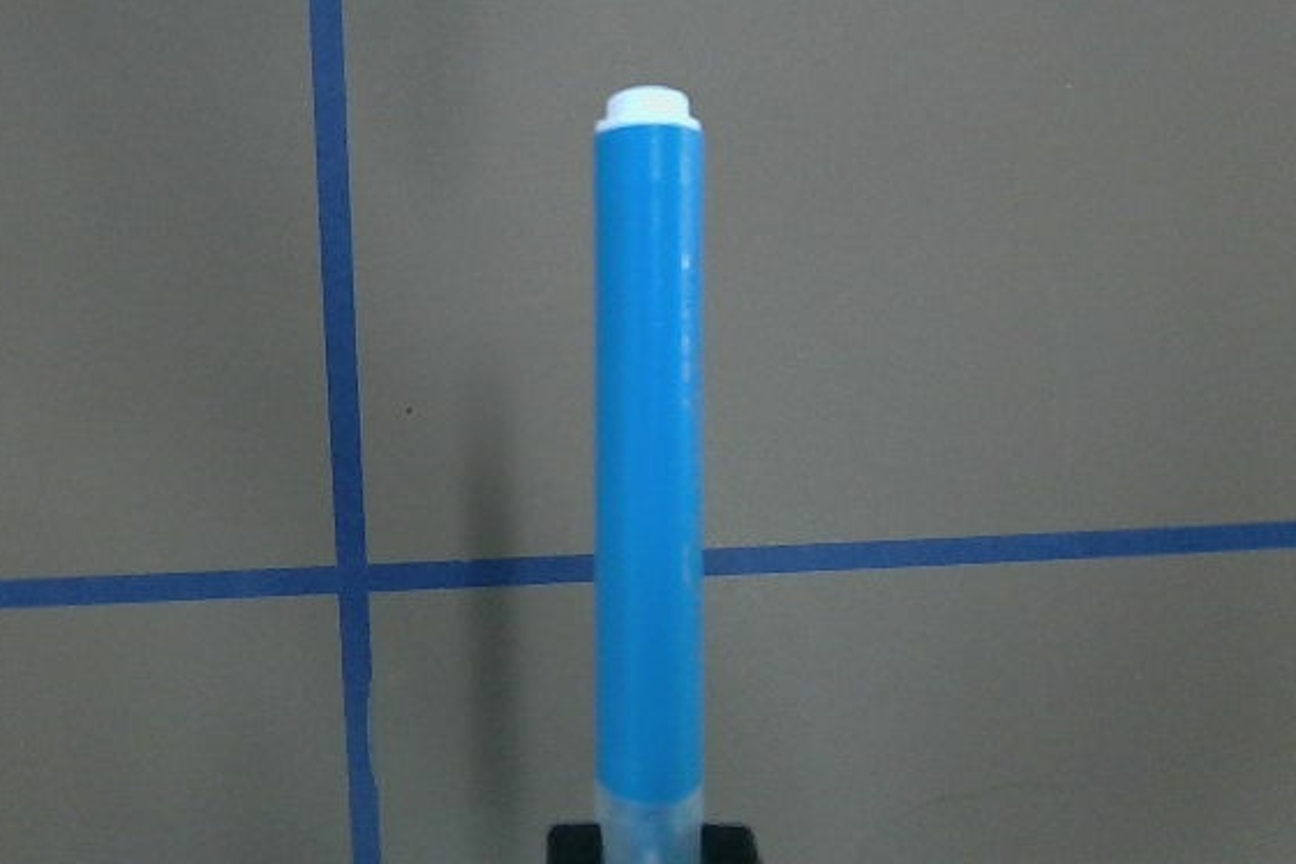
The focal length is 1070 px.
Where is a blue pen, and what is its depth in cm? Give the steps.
Location: (645, 146)
Edge pixels: (597, 474), (701, 474)
Size in the image = 701 - 597 = 104 px
Actual size ≈ 1.3 cm
Depth = focal length * actual size / size in the image = 1070 * 1.3 / 104 = 13.4 cm
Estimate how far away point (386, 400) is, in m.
0.349
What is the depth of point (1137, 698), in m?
0.382
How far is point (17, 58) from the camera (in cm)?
32.7
